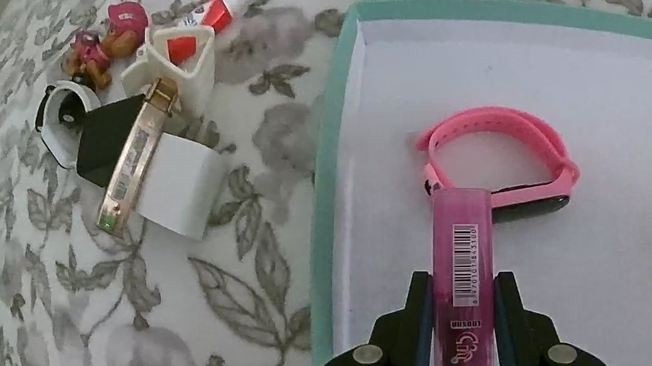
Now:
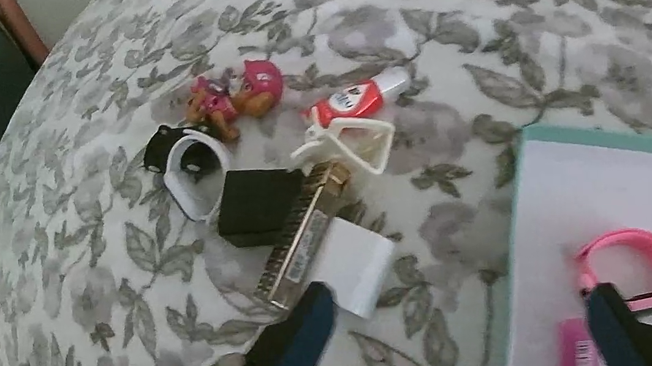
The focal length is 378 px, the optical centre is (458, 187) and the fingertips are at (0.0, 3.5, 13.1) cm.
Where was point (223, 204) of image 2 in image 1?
[81, 145]
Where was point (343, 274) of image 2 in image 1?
[165, 191]
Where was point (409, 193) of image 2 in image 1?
[246, 101]
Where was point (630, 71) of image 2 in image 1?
out of view
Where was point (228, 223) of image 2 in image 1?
[83, 162]
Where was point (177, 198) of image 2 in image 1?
[52, 150]
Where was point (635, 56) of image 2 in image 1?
out of view
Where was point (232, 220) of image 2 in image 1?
[85, 158]
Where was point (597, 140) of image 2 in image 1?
[447, 10]
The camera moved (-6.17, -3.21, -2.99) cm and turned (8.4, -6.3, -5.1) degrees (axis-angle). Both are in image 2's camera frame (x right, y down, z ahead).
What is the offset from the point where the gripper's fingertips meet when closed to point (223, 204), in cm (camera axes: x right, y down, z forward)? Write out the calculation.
Match in image 1: (81, 145)
Lens distortion: too large to triangulate
Depth by eye ≈ 18.8 cm
Right of the camera ≈ -13.6 cm
Down from the camera ≈ 1.0 cm
Offset = (right, down, depth) - fingertips = (-13.6, 1.0, 18.8) - (0.0, 3.5, 13.1) = (-13.6, -2.5, 5.7) cm
Would the fingertips close on that exact spot? no
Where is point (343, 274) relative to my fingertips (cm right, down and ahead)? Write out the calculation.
Match in image 1: (165, 191)
Lens distortion: too large to triangulate
Depth by eye ≈ 17.6 cm
Right of the camera ≈ -5.7 cm
Down from the camera ≈ 4.3 cm
Offset = (right, down, depth) - fingertips = (-5.7, 4.3, 17.6) - (0.0, 3.5, 13.1) = (-5.7, 0.8, 4.5) cm
Would the fingertips close on that exact spot? no
